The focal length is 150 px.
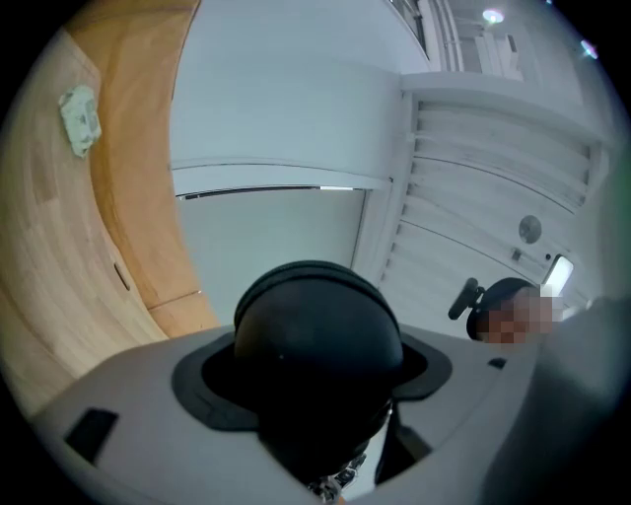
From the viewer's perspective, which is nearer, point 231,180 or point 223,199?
point 231,180

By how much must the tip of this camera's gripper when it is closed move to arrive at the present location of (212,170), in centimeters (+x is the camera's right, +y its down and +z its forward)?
(-40.3, -35.6, 34.7)

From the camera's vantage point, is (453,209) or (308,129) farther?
(453,209)

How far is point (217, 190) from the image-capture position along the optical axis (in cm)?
61.7

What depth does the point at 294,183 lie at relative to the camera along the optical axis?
0.72 metres

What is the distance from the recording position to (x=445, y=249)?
129.5cm

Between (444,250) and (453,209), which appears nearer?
(453,209)

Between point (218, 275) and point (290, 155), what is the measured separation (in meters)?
0.81

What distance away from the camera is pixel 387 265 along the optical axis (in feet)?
6.29

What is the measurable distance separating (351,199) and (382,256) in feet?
2.70

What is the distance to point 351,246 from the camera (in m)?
1.78

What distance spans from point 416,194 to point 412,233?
43.8 centimetres

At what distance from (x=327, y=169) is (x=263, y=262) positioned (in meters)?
0.75

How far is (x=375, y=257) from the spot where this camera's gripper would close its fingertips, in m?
1.83

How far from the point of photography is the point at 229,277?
0.88 meters

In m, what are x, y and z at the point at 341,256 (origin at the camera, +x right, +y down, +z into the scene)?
(0.294, 0.085, 1.725)

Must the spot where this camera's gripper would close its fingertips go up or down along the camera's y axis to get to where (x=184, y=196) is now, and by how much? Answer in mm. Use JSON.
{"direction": "up", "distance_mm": 292}

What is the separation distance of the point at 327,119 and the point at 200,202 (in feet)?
2.63

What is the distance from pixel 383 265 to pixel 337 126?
165.0cm

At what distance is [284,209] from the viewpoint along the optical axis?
3.047 ft

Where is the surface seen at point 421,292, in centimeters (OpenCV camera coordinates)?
(132.3, 54.1, 161.1)

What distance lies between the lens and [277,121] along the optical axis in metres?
0.53

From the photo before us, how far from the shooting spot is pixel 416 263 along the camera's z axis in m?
1.59

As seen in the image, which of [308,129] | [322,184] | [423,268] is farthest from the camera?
[423,268]

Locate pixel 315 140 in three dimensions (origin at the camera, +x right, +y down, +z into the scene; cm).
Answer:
(-0.9, -59.0, 69.7)

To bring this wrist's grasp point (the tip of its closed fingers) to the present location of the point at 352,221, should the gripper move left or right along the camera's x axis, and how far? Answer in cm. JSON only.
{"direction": "right", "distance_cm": 37.8}

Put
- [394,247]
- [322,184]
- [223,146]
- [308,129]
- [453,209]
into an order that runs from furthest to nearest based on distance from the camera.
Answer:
[394,247], [453,209], [322,184], [308,129], [223,146]
